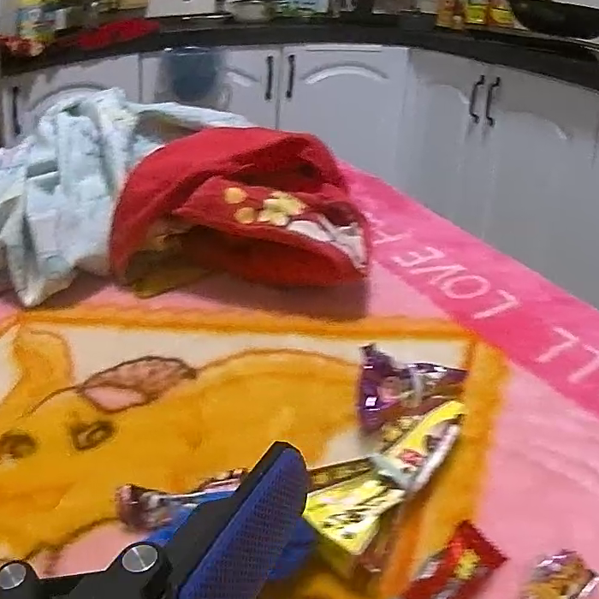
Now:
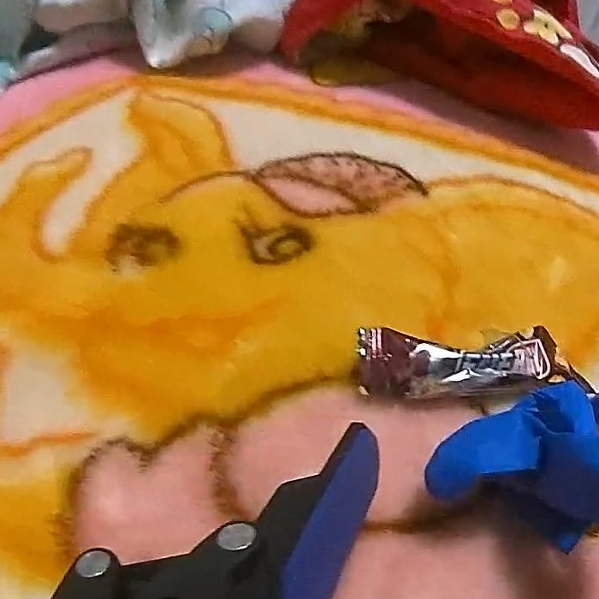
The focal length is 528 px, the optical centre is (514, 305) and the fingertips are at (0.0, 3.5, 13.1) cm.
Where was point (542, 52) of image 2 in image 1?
[275, 234]
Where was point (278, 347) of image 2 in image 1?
[83, 503]
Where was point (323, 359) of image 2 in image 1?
[105, 508]
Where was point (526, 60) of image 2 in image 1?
[270, 241]
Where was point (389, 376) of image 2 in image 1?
[136, 513]
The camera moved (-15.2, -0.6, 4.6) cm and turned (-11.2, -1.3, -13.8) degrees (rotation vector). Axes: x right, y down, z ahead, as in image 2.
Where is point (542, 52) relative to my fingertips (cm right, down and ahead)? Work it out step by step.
Same point in image 1: (275, 234)
Lens distortion: too large to triangulate
Depth by eye ≈ 28.1 cm
Right of the camera ≈ 1.6 cm
Down from the camera ≈ -14.7 cm
From the fingertips = (right, down, depth) - fingertips = (1.6, -14.7, 28.1) - (0.0, 3.5, 13.1) = (1.6, -18.2, 15.0) cm
Between the fingers? no
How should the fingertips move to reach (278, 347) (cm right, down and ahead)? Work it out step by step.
Same point in image 1: (83, 503)
Lens distortion: too large to triangulate
Depth by eye ≈ 15.6 cm
Right of the camera ≈ -7.5 cm
Down from the camera ≈ 1.3 cm
From the fingertips = (right, down, depth) - fingertips = (-7.5, 1.3, 15.6) - (0.0, 3.5, 13.1) = (-7.5, -2.2, 2.5) cm
Between the fingers? no
